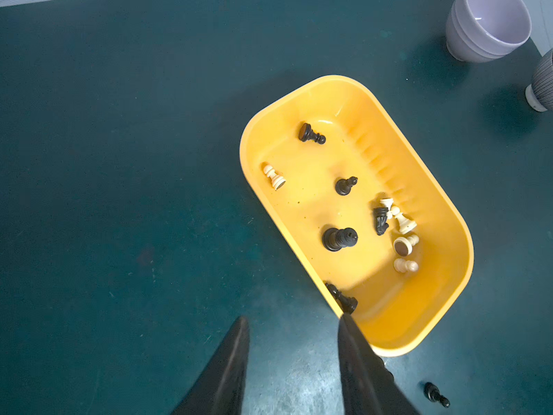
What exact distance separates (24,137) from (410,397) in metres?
0.477

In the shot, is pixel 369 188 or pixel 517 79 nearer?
pixel 369 188

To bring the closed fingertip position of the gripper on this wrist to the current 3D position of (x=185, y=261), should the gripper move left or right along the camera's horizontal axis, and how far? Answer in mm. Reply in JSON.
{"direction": "left", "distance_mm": 99}

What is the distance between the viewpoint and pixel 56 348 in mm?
220

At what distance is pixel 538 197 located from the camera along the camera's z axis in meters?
0.327

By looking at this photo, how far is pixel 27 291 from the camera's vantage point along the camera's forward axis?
0.738 feet

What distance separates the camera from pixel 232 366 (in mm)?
73

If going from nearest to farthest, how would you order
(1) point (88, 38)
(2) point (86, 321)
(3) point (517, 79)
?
(2) point (86, 321) → (1) point (88, 38) → (3) point (517, 79)

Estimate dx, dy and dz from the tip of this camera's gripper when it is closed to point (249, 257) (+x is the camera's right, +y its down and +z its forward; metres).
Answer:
(-0.036, 0.002, 0.160)

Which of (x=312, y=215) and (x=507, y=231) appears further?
(x=507, y=231)

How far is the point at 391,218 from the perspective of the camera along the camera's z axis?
281mm

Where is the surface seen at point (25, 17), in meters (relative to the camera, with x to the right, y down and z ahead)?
(-0.276, -0.196, 0.272)

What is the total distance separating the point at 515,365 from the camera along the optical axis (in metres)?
0.273

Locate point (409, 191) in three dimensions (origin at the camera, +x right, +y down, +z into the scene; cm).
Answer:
(15.5, -1.7, 25.9)

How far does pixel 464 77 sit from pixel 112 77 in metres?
0.499

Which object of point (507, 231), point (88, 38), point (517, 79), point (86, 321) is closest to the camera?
point (86, 321)

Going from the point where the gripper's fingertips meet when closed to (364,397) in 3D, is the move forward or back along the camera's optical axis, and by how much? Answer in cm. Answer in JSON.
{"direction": "back", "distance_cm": 3.2}

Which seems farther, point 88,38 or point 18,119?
point 88,38

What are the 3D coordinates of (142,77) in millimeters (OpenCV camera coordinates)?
(-154, -141, 278)

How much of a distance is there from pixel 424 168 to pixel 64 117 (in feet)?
1.246

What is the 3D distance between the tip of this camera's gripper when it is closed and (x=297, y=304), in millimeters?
165

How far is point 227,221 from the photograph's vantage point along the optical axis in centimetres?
26.0

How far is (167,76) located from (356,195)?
263 mm

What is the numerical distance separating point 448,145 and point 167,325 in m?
0.414

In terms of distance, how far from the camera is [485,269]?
0.292 meters

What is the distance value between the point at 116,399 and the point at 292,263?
0.192m

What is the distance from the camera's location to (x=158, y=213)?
25.2cm
